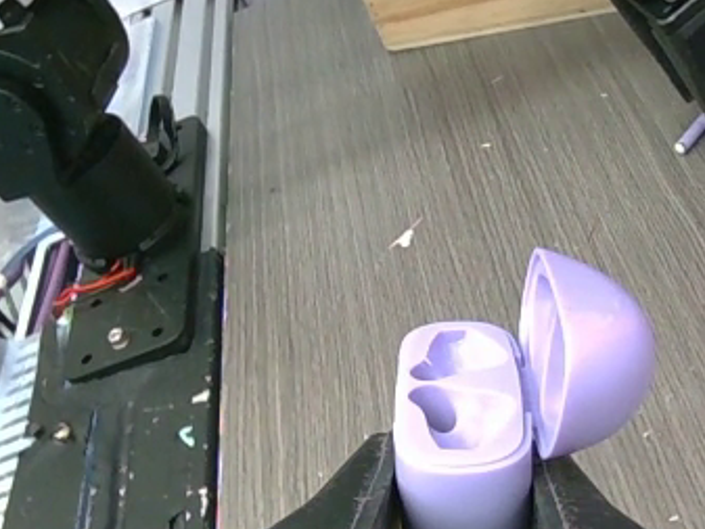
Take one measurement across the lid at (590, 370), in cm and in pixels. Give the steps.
Actual span ≈ 2.8 cm
Endpoints: (576, 261), (600, 441)
Span in pixels = √((600 − 576)² + (441 − 261)²) = 182 px
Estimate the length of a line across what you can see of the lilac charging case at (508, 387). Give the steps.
Actual span ≈ 4.6 cm
Endpoints: (403, 513), (604, 274)
Span in pixels = √((604 − 403)² + (513 − 274)²) = 312 px
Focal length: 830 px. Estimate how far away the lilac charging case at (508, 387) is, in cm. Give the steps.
Distance = focal length × actual span ÷ span in pixels = 830 × 4.6 ÷ 312 = 12.2 cm
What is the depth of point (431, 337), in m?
0.135
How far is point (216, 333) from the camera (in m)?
0.405
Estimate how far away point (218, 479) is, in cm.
34.9
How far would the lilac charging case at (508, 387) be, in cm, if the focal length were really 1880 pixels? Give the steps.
Distance = focal length × actual span ÷ span in pixels = 1880 × 4.6 ÷ 312 = 27.7 cm
